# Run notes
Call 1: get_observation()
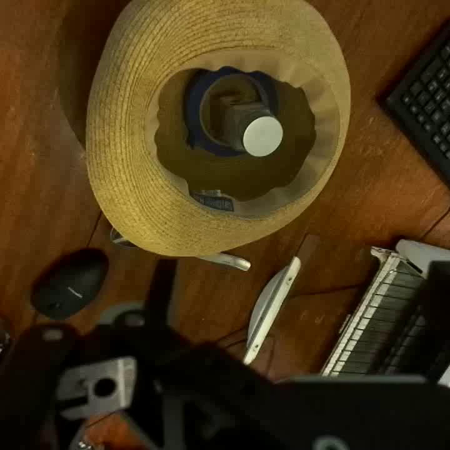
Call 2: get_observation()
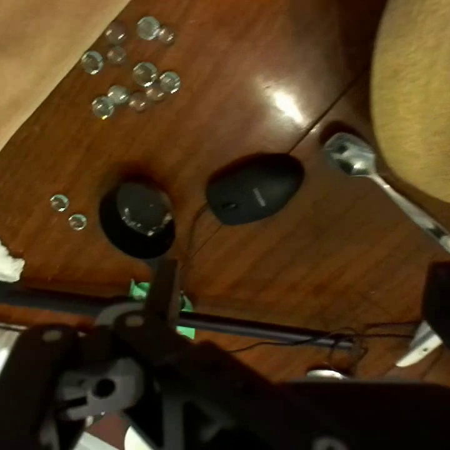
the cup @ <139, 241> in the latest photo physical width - 7.7 cm.
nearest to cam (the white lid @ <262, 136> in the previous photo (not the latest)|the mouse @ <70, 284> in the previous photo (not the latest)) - The white lid.
